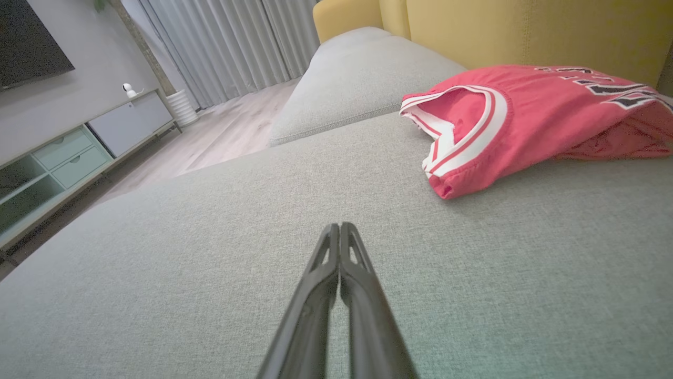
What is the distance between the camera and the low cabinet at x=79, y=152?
1.79 metres
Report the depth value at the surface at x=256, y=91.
3.52 metres
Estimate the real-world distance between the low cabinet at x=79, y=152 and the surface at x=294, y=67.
2.57 metres
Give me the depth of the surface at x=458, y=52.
0.74 metres
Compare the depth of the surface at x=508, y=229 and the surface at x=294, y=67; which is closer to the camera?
the surface at x=508, y=229
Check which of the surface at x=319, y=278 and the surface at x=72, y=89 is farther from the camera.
the surface at x=72, y=89
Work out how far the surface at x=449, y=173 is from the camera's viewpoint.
0.20 metres
